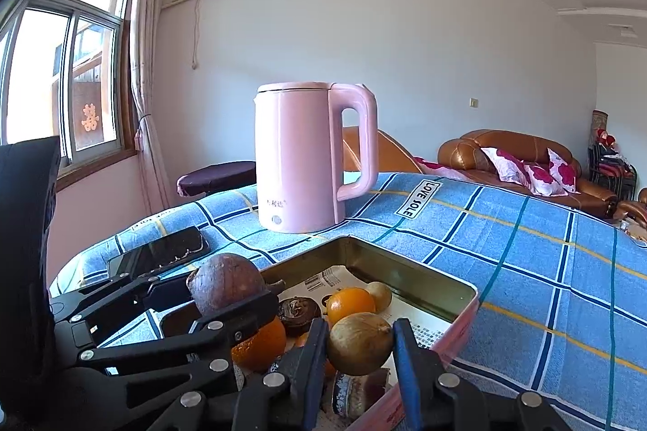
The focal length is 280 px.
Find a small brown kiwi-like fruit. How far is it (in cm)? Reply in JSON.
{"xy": [360, 340], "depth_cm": 10.4}
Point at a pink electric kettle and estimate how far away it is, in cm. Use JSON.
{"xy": [303, 192], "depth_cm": 37.4}
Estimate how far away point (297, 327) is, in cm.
20.6
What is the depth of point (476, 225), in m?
0.36
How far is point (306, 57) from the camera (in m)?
1.79
